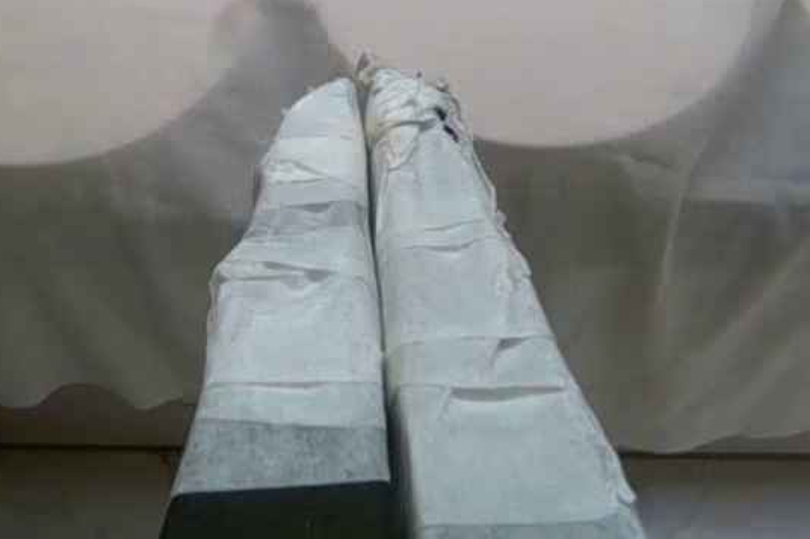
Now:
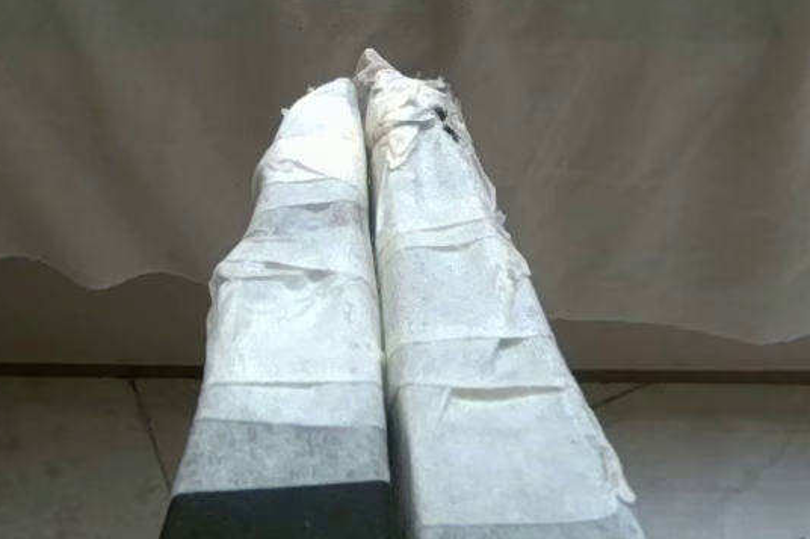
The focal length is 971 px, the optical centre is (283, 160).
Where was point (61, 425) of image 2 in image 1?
[105, 493]
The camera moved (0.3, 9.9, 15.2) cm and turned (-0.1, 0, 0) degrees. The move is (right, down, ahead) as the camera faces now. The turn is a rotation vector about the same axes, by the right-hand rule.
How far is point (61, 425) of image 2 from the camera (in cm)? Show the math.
Match in image 1: (105, 493)
Lens distortion: small
Corrected for the turn = (105, 493) rotated by (0.1, 0, 0) degrees = (105, 491)
Disparity in y = 491 − 425 = 66 px
Pixels from centre = 491 − 160 = 331 px
Depth = (focal length × move down − pixels from centre × move ahead) ÷ disparity = (971 × 9.9 − 331 × 15.2) ÷ 66 = (9612.9 − 5031.2) ÷ 66 = 4581.7 ÷ 66 = 69.4 cm
